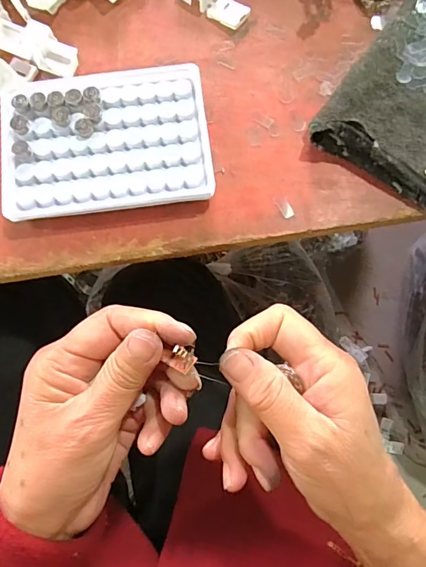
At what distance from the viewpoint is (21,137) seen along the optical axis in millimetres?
270

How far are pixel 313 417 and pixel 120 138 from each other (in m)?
0.20

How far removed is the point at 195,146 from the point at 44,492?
21.0cm

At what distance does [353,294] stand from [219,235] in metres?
0.61

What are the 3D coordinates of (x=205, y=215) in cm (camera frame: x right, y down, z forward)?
(-0.5, -4.4, 27.0)

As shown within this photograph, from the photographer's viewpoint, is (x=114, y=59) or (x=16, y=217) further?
(x=114, y=59)

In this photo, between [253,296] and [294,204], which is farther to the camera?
[253,296]

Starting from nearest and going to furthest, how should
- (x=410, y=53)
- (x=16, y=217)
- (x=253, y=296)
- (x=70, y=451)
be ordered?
1. (x=70, y=451)
2. (x=16, y=217)
3. (x=410, y=53)
4. (x=253, y=296)

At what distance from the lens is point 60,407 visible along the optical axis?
0.655 ft

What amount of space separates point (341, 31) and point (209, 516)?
38.8 centimetres

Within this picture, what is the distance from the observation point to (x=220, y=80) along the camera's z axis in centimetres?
29.6

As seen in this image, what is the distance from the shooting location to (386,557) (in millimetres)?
202

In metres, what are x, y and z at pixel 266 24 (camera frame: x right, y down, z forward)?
(0.039, -0.189, 0.308)

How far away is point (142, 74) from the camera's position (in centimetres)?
27.6

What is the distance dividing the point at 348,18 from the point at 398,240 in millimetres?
566

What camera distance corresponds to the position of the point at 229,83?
0.971 ft

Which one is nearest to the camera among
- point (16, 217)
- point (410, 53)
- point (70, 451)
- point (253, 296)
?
point (70, 451)

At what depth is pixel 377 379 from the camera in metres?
0.78

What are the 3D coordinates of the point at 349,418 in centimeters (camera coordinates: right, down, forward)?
(6.4, 6.3, 19.4)

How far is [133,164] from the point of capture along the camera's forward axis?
265mm

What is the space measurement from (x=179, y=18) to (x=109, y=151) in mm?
126

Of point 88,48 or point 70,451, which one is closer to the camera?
point 70,451

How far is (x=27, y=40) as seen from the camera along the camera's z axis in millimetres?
290
